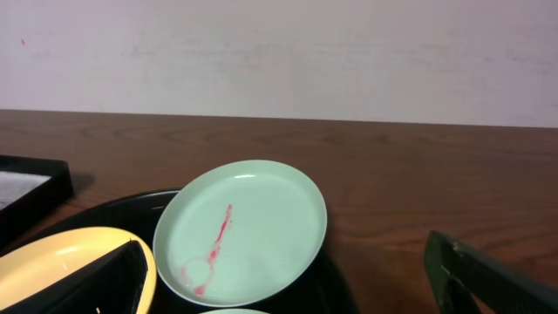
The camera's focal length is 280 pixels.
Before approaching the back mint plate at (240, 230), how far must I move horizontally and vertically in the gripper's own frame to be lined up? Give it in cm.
4.1 to the left / 13.2 down
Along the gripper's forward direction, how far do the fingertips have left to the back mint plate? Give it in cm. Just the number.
17.6
